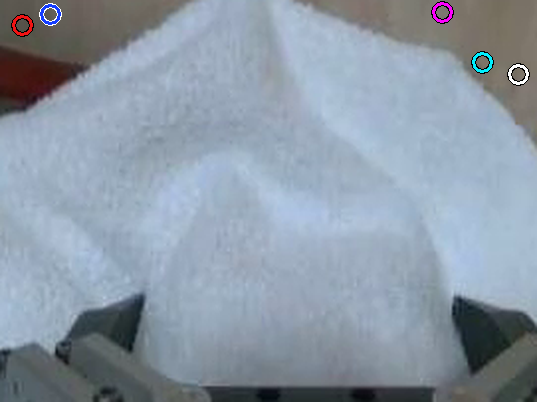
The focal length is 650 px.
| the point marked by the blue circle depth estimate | 287 millimeters. |
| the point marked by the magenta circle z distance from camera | 257 millimeters. |
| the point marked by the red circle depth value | 292 millimeters. |
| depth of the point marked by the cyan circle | 269 millimeters. |
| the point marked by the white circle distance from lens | 272 millimeters. |
